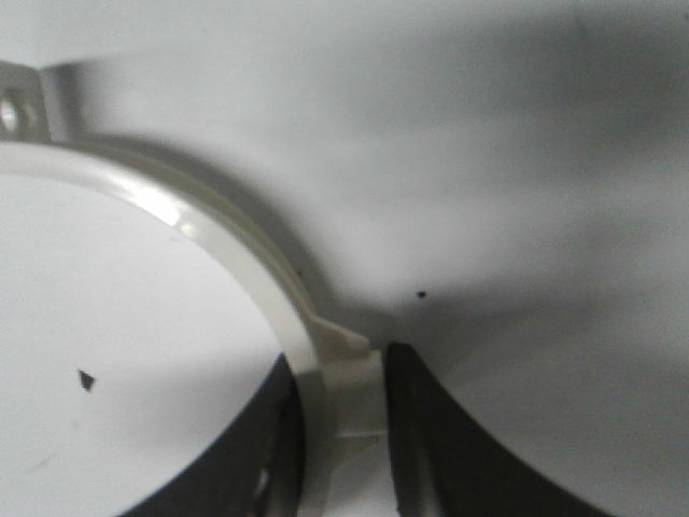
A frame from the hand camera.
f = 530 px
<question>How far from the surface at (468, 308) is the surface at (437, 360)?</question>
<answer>0.6 inches</answer>
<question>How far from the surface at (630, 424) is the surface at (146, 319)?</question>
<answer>4.8 inches</answer>
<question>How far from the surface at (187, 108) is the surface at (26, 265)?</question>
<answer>2.2 inches</answer>
